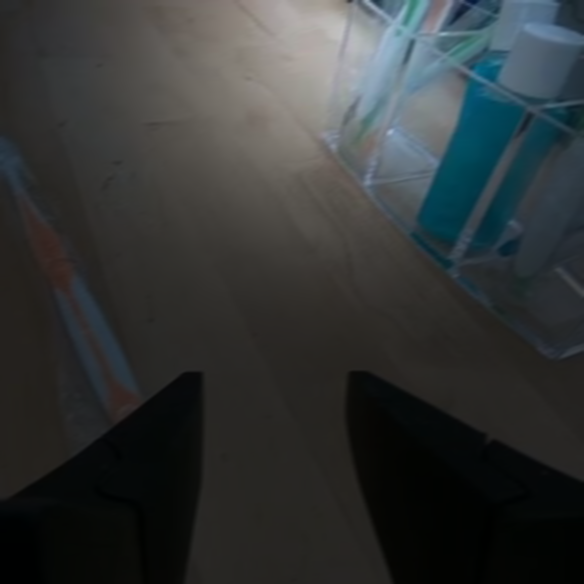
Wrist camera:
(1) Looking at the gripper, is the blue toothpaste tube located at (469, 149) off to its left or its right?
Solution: Right.
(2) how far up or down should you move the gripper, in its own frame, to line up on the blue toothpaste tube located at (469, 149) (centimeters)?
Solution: Up: 3.7 cm.
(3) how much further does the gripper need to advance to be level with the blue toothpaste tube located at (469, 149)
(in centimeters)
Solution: 13.7 cm.
